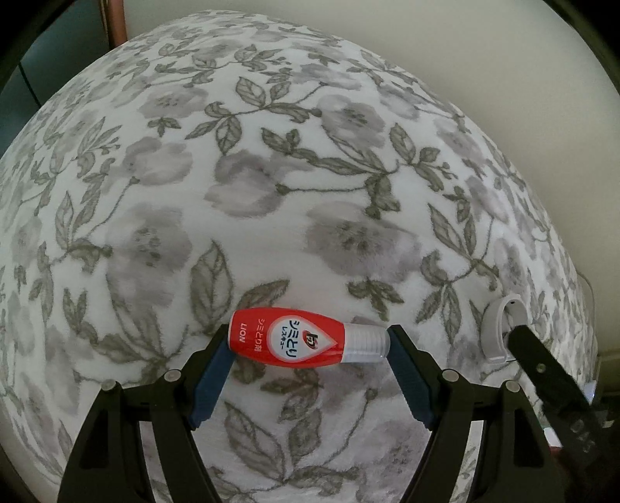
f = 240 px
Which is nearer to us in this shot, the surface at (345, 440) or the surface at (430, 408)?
The surface at (430, 408)
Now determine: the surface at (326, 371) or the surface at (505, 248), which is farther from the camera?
The surface at (505, 248)
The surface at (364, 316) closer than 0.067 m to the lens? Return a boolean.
False
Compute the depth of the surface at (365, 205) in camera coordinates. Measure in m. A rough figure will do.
About 0.15 m
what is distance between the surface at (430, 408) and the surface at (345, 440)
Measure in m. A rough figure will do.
About 0.08 m
